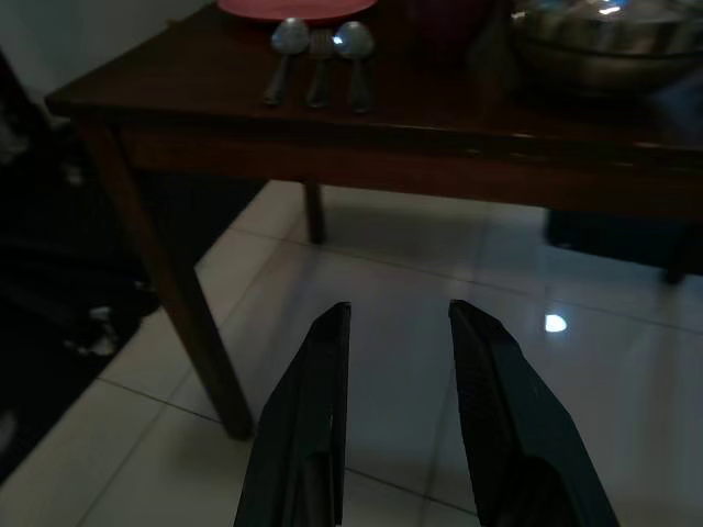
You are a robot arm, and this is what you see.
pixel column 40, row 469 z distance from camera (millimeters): 808
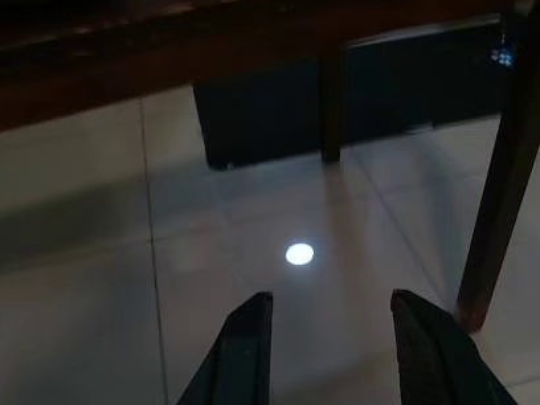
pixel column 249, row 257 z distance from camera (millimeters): 1176
